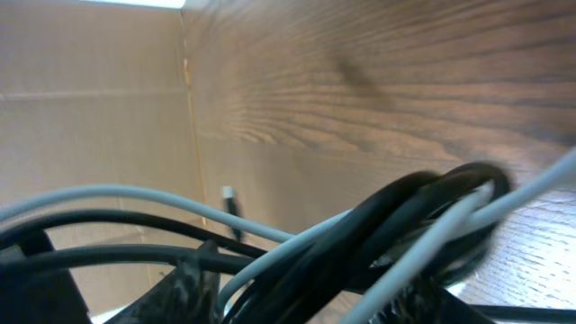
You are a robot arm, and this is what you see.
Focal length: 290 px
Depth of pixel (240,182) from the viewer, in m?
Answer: 0.555
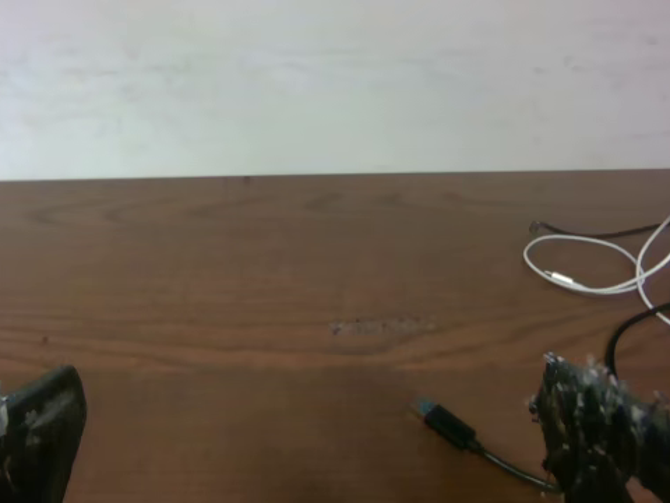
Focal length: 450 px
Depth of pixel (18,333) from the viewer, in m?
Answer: 0.344
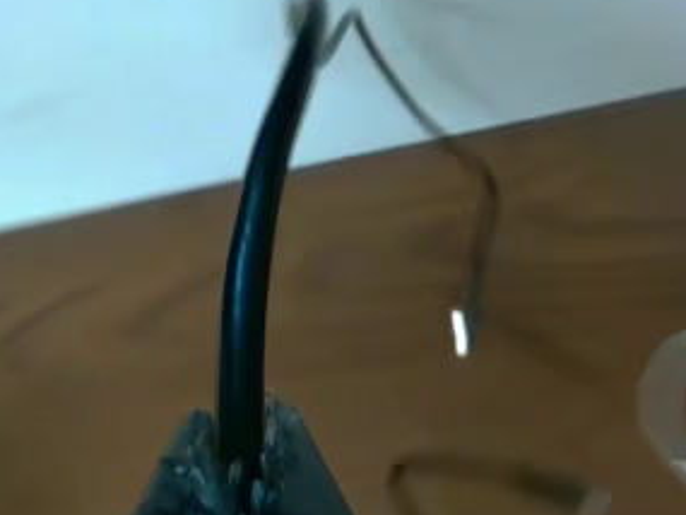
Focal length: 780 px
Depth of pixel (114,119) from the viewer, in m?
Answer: 0.511
